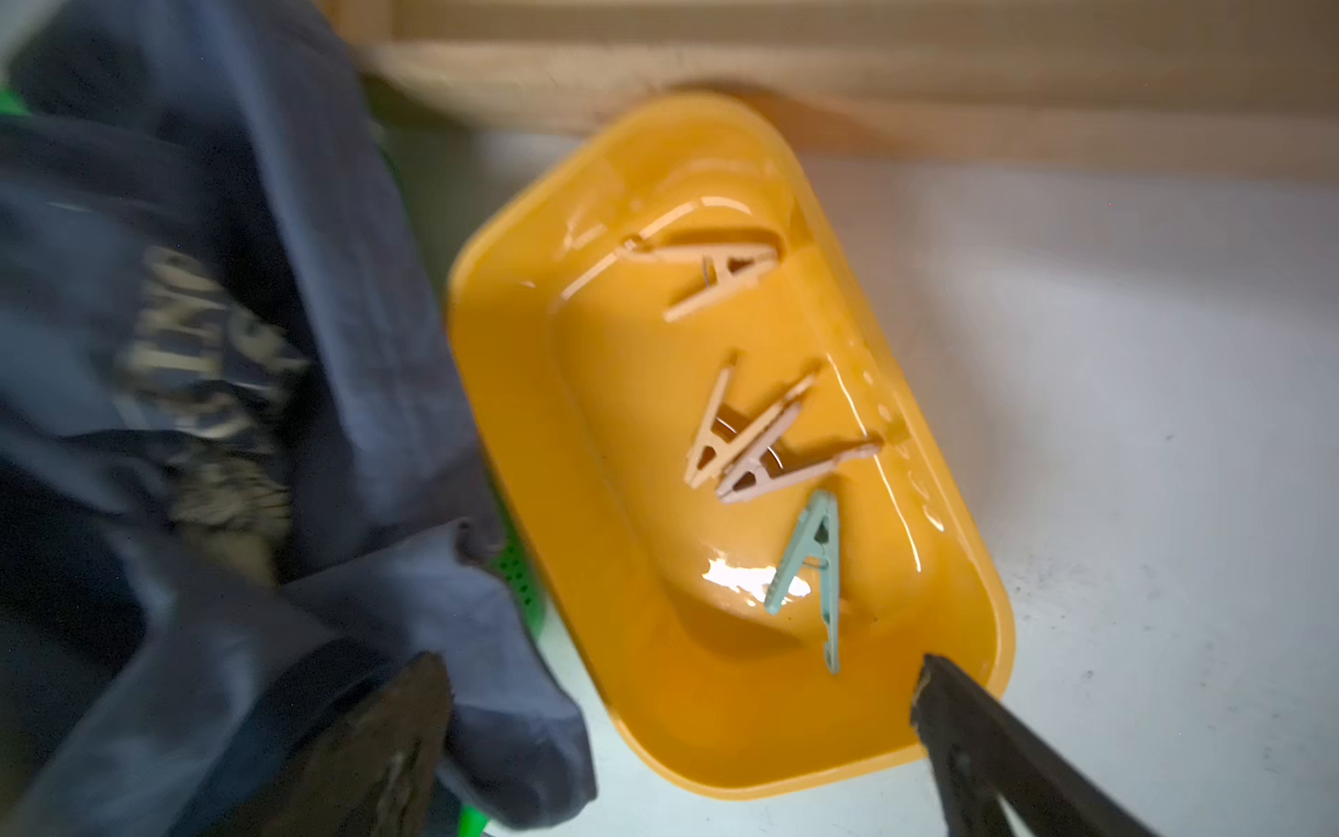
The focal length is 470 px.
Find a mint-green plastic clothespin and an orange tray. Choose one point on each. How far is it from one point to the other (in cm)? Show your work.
Mint-green plastic clothespin: at (816, 542), depth ≈ 22.7 cm
Orange tray: at (588, 379), depth ≈ 25.4 cm
Offset in the image plane ≈ 13.8 cm
Depth offset = 25.4 - 22.7 = 2.7 cm
Distance = √(offset in the image plane² + depth offset²) = √(13.8² + 2.7²) = 14.1 cm
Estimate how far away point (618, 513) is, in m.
0.257
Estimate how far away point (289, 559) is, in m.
0.187
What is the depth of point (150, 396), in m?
0.164
